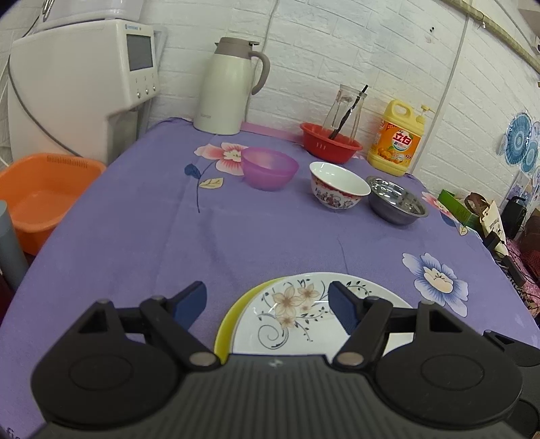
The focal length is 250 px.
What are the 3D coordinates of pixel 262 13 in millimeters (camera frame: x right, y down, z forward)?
(-46, -586, 513)

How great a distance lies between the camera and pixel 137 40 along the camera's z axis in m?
0.400

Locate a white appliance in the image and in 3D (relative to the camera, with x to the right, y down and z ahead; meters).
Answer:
[84, 84], at (-0.426, -0.307, 0.362)

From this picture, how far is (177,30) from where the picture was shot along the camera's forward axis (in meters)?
0.505

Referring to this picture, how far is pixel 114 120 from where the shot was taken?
466 millimetres

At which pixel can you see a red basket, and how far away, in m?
[329, 142], 0.588 m

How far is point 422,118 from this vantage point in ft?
2.151

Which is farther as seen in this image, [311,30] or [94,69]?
[311,30]

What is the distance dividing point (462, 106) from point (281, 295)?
1.028 metres

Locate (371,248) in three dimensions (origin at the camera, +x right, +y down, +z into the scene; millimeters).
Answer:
(136, 35, 350)

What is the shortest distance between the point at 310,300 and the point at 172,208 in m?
0.200

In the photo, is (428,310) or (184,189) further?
(184,189)

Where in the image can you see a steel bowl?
(397, 200)

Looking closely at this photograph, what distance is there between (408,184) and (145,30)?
2.888 ft

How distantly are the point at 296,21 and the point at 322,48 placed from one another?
0.370 ft

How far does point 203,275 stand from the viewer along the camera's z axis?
0.753 ft

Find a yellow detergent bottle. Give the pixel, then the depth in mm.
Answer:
(395, 138), 673 mm

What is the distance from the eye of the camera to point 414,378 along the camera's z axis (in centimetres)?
4.7

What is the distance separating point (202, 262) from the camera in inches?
9.56

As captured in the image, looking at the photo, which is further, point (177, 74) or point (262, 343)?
point (177, 74)

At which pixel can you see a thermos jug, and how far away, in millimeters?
(229,88), 527 millimeters

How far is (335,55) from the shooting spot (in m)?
0.608

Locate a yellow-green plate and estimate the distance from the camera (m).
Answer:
(226, 324), 0.188 m
